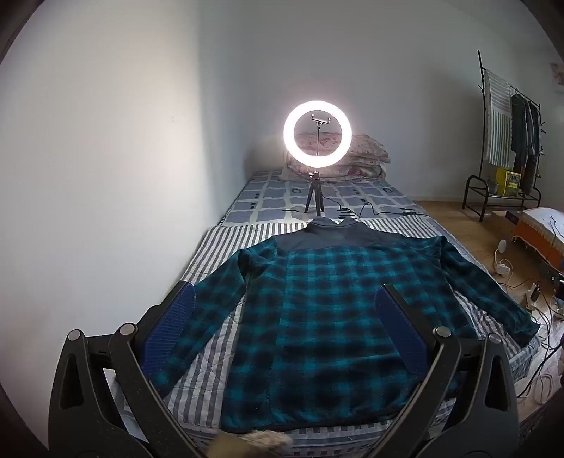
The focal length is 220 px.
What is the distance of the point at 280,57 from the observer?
1451 mm

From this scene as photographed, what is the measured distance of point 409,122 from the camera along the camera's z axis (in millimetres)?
1597

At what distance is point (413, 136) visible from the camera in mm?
1653

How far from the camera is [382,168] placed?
140.1 cm

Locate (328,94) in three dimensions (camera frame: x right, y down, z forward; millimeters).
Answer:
(380, -1064, 1572)

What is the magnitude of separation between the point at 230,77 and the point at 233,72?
12.4 centimetres

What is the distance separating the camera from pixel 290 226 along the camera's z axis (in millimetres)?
870

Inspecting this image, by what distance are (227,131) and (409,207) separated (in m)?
1.077

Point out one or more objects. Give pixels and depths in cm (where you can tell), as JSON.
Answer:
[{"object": "lit ring light", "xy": [317, 130]}, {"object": "striped bed cover", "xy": [219, 242], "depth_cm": 79.2}]

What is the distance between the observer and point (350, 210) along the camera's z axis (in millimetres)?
1012

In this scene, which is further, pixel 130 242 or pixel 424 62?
pixel 424 62

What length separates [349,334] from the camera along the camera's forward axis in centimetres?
37.5

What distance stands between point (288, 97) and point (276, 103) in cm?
11.0

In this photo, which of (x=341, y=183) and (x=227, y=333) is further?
(x=341, y=183)

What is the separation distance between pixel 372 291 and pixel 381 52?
1.984m

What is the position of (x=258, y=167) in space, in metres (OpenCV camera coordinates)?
(-0.215, -0.482, 1.862)

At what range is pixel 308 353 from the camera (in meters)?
0.344

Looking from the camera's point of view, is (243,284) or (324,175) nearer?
(243,284)
